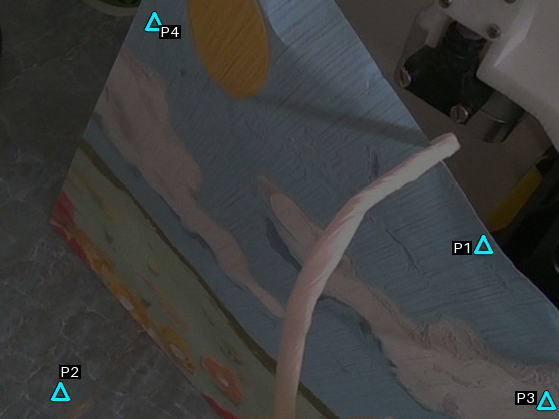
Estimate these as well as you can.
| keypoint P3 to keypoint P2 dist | 26 cm |
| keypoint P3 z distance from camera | 13 cm |
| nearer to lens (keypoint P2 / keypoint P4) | keypoint P4 |
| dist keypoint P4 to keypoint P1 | 11 cm |
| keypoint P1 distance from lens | 12 cm |
